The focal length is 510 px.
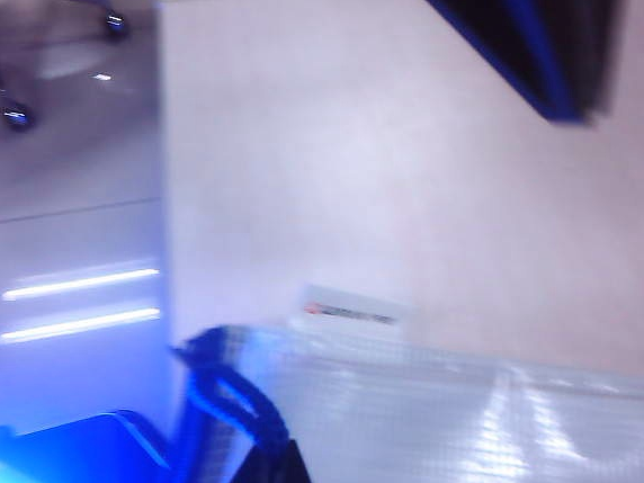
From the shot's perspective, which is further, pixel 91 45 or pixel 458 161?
pixel 91 45

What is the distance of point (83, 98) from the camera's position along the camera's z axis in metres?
1.379

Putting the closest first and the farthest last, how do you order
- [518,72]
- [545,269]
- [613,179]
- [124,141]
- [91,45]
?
[518,72] < [545,269] < [613,179] < [124,141] < [91,45]

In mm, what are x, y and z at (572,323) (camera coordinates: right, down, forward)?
(99, 32, 201)

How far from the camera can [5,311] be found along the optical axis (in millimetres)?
1063

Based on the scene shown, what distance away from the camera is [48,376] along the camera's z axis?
985mm

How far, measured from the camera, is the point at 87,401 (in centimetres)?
96.0

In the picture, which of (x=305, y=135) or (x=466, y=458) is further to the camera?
(x=305, y=135)

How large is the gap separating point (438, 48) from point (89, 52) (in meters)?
1.451

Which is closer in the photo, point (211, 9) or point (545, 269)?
point (545, 269)

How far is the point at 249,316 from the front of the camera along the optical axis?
0.203m

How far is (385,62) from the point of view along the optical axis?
0.934 feet

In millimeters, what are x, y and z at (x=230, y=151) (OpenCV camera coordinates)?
(-45, -44, 251)

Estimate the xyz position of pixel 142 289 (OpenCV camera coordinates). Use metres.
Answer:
(-0.380, 0.103, 1.089)

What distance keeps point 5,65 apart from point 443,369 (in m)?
1.650

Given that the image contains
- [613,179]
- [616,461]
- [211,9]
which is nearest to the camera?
[616,461]

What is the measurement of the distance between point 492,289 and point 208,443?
0.124 meters

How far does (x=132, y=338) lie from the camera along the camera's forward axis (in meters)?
1.034

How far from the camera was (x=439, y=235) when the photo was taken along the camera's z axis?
224 millimetres

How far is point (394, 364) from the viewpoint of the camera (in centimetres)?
19.2

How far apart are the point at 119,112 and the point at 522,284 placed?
1.341 m

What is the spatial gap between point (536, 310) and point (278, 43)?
0.199 m

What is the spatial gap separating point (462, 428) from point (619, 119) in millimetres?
182
